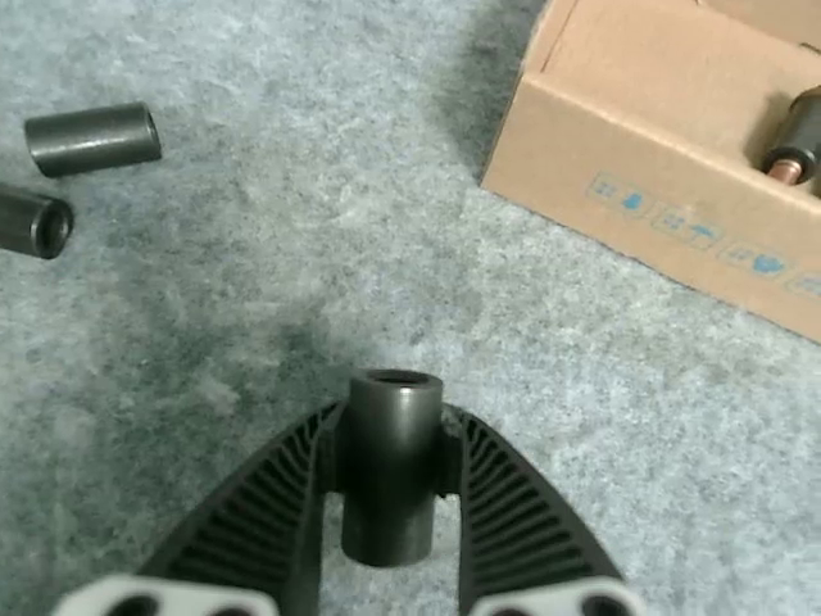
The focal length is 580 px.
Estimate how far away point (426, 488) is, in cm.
11.8
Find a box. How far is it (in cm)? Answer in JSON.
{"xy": [606, 141], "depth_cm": 16.6}
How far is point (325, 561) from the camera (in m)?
0.147
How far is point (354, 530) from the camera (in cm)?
11.8
